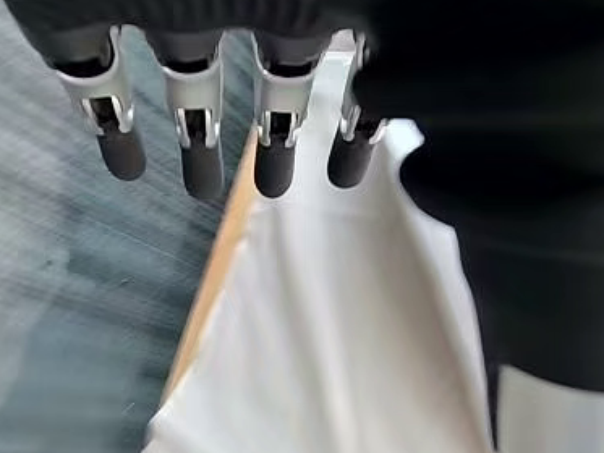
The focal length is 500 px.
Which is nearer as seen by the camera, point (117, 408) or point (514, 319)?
point (514, 319)

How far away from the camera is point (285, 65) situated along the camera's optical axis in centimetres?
14.0

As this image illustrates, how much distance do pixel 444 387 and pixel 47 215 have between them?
47.4 cm

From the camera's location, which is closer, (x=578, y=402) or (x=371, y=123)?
(x=578, y=402)

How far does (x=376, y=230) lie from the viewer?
38.9 cm

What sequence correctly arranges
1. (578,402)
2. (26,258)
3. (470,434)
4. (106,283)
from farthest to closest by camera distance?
(106,283) → (26,258) → (470,434) → (578,402)

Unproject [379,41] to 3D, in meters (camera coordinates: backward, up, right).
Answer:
(-0.066, 0.022, 0.009)

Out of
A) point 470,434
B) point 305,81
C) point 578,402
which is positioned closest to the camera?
point 578,402

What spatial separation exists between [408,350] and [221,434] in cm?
16.4

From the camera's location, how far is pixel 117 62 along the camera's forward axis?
0.400 feet

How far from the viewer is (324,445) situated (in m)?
0.356

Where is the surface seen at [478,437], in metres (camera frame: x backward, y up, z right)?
(-0.320, -0.131, 0.108)

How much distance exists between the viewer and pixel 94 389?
2.093 ft

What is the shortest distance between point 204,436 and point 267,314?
0.112 meters

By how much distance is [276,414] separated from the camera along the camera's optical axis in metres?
0.379

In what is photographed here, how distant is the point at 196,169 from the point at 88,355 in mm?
547

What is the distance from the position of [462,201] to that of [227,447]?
0.372 meters

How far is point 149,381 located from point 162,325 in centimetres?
8.4

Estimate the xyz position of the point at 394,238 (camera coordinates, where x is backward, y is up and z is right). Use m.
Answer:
(-0.380, -0.010, 0.066)

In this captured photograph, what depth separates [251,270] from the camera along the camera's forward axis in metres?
0.434

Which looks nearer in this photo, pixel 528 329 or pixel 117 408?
pixel 528 329

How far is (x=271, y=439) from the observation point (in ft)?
1.224

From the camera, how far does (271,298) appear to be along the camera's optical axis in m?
0.414
